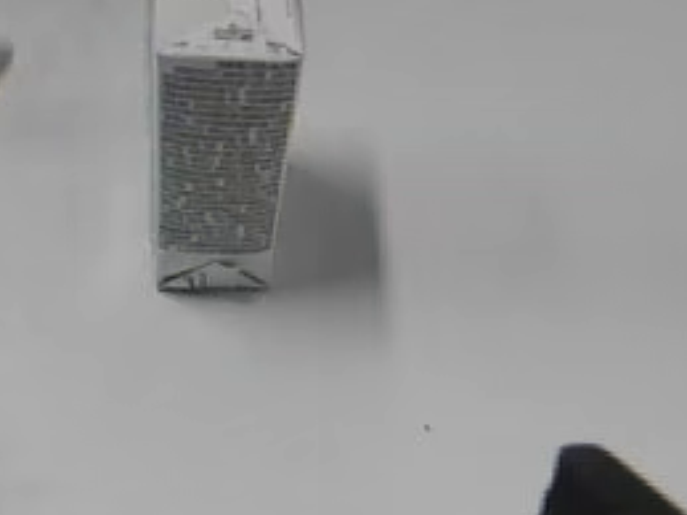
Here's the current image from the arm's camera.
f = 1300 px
farther from camera: the surface at (226, 86) or the surface at (22, 237)? Return JSON.
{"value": "surface at (22, 237)"}
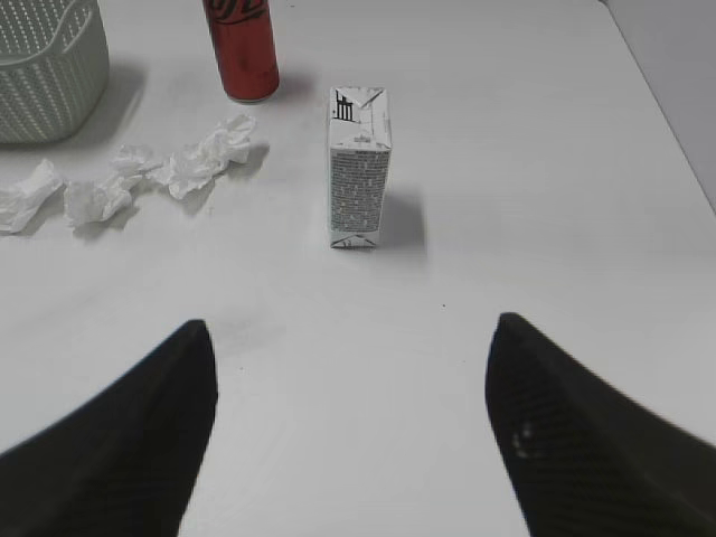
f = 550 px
farther from camera: the surface at (102, 258) or the surface at (427, 72)? Return JSON.
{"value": "surface at (427, 72)"}
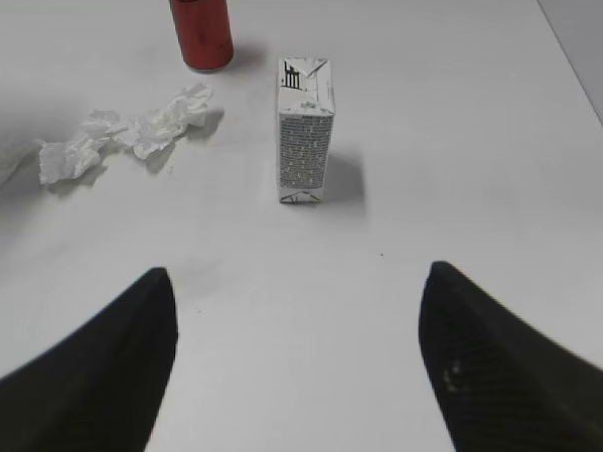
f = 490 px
farther from camera: the surface at (43, 77) or the surface at (56, 218)? Return JSON.
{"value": "surface at (43, 77)"}
